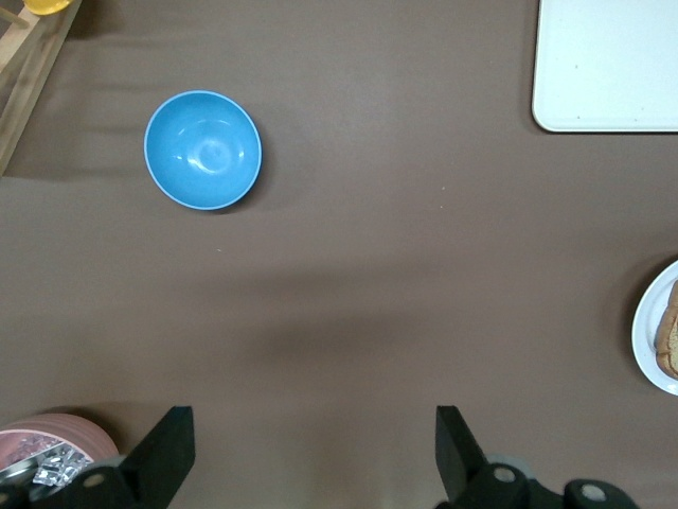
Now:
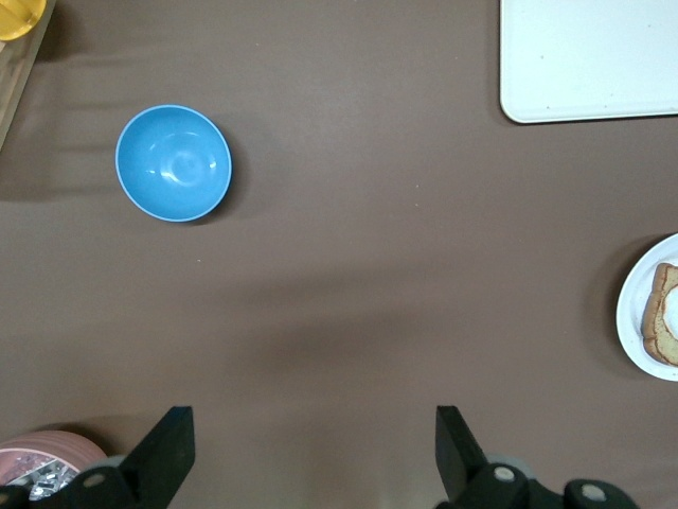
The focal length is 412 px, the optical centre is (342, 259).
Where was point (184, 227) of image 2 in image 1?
[208, 215]
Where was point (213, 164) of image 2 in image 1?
[241, 154]
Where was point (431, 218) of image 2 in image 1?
[455, 222]
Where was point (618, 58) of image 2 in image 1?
[651, 73]
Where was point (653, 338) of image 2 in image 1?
[666, 353]
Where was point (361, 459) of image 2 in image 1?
[369, 459]
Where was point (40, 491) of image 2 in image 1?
[45, 474]
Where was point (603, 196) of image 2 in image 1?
[626, 209]
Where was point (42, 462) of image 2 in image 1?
[48, 445]
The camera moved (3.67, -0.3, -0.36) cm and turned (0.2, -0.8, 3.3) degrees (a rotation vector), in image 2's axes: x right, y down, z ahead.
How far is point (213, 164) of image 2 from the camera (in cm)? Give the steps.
In image 1: (241, 154)
Lens distortion: small
Corrected for the turn = (241, 154) rotated by (-0.2, 0.8, -3.3) degrees = (241, 162)
Parallax in x = 241 - 213 = 28 px
Pixels from centre = 241 - 342 = -101 px
Depth = (focal length * move right - pixels from centre * move ahead) / parallax = (412 * 3.67 - (-101) * (-0.36)) / 28 = (1512.04 - 36.36) / 28 = 1475.68 / 28 = 52.7 cm
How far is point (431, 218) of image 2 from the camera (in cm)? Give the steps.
In image 1: (455, 222)
Lens distortion: small
Corrected for the turn = (455, 222) rotated by (-0.2, 0.8, -3.3) degrees = (459, 217)
Parallax in x = 459 - 431 = 28 px
Pixels from centre = 459 - 342 = 117 px
Depth = (focal length * move right - pixels from centre * move ahead) / parallax = (412 * 3.67 - 117 * (-0.36)) / 28 = (1512.04 - (-42.12)) / 28 = 1554.16 / 28 = 55.5 cm
